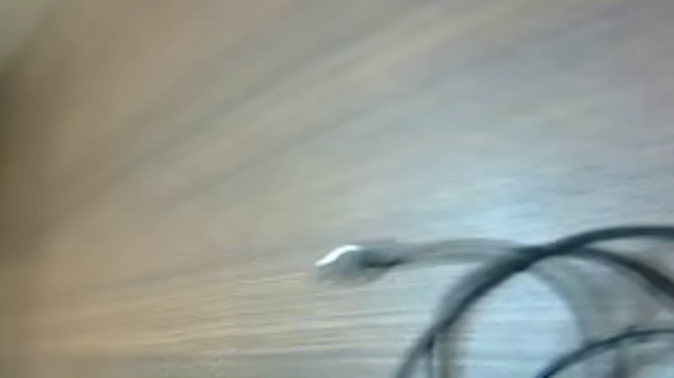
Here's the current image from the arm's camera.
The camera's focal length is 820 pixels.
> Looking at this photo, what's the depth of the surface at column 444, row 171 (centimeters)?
35.9
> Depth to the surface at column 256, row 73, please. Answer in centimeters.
49.5
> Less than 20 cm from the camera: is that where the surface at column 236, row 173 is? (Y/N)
N
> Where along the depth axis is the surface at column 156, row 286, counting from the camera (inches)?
21.5
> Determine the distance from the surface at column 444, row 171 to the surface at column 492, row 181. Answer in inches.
1.0
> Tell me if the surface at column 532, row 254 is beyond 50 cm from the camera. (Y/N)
N
